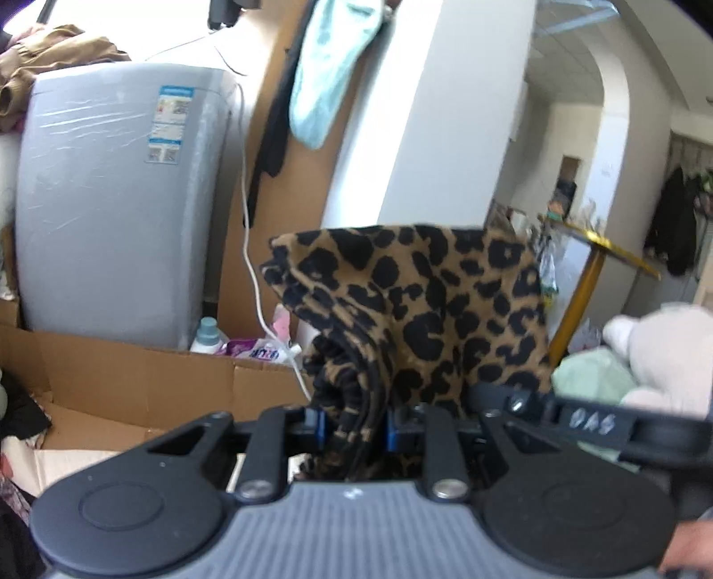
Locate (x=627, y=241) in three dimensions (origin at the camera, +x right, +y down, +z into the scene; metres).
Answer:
(1.908, -0.511, 1.683)

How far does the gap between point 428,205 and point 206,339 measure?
0.532m

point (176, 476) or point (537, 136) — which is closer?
point (176, 476)

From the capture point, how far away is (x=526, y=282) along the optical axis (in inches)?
7.22

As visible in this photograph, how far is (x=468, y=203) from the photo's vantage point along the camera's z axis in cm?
58.1

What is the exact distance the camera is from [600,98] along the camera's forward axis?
1.848 metres

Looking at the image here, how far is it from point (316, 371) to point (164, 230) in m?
0.547

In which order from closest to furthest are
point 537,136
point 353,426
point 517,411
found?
point 353,426 → point 517,411 → point 537,136

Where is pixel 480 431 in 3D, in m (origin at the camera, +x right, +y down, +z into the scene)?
(0.038, 0.035, 0.090)

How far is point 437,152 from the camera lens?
516mm

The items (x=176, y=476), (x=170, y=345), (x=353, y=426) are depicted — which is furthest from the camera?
(x=170, y=345)

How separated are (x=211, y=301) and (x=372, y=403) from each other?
874mm

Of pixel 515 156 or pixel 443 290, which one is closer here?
pixel 443 290

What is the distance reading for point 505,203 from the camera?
2.971 meters

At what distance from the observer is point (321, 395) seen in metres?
0.132

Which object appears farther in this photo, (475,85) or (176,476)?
(475,85)

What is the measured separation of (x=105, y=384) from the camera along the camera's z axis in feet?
1.869

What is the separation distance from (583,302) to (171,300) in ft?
4.254

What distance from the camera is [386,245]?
17.8cm

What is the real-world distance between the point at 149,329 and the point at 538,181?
3.462 meters

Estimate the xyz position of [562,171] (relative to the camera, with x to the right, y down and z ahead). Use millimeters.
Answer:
(2003, -1380, 2509)

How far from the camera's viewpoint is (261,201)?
29.68 inches

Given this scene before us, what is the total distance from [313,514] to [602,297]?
281.5 cm
